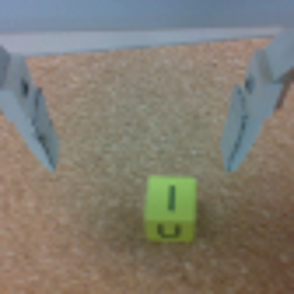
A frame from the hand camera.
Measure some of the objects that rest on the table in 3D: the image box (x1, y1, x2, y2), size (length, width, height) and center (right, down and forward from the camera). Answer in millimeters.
- yellow-green letter cube: [144, 175, 196, 242], [58, 37, 36], [16, 37, 271] mm

